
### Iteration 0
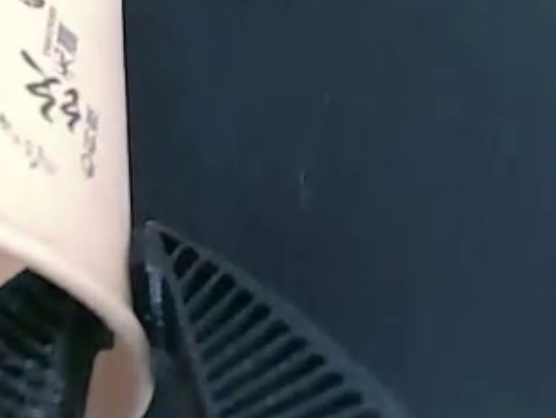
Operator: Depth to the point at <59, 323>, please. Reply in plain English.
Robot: Estimated at 10.6 centimetres.
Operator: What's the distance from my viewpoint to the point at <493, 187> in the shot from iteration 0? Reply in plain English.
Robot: Looks like 28.1 centimetres.

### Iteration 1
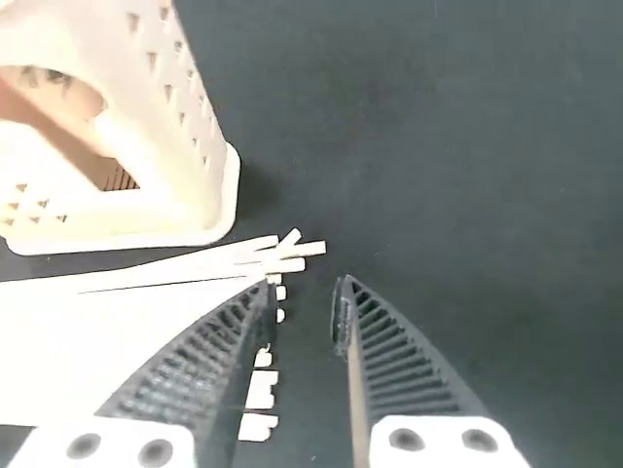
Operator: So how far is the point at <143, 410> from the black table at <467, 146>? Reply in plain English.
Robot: Roughly 22.1 centimetres.
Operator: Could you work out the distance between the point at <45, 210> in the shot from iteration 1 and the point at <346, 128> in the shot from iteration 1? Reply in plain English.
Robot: 17.2 centimetres or so.
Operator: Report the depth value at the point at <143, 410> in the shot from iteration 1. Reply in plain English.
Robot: About 8.2 centimetres.

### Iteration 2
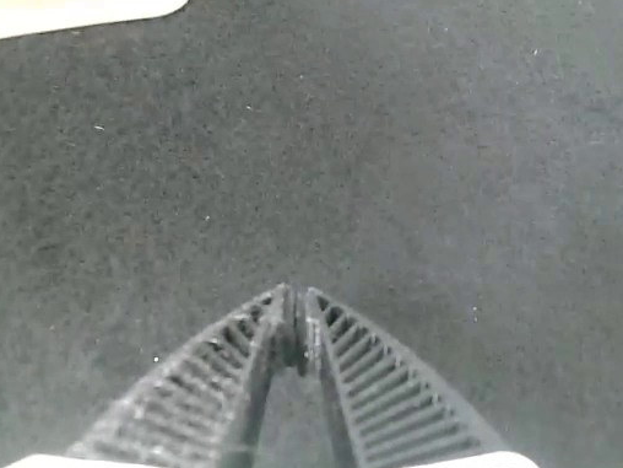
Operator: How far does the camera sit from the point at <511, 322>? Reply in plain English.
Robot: I'd say 18.0 centimetres.
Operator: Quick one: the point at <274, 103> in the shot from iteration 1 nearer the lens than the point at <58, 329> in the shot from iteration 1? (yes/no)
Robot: no
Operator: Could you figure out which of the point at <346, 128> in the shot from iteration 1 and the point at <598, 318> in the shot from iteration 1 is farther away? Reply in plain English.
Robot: Probably the point at <346, 128> in the shot from iteration 1.
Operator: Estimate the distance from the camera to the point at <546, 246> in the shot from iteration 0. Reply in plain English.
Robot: Approximately 29.1 centimetres.
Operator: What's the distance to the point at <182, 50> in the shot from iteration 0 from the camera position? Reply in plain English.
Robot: About 22.0 centimetres.
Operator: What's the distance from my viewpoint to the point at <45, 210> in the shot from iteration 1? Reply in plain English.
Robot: It's 23.0 centimetres away.
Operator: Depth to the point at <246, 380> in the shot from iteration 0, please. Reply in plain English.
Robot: 10.1 centimetres, roughly.
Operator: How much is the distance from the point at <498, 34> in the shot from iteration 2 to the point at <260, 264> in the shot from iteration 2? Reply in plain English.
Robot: Approximately 13.1 centimetres.
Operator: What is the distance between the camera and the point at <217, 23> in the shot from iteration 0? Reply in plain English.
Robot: About 22.9 centimetres from the camera.
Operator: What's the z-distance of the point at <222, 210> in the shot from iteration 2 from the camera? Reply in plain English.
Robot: The point at <222, 210> in the shot from iteration 2 sits about 18.5 centimetres away.
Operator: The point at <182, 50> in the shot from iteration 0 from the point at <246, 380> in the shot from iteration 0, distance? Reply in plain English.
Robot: Around 13.8 centimetres, point to point.
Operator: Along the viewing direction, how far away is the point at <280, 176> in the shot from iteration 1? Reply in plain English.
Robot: 26.0 centimetres, roughly.
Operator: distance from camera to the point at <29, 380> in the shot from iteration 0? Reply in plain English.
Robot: It's about 9.8 centimetres away.
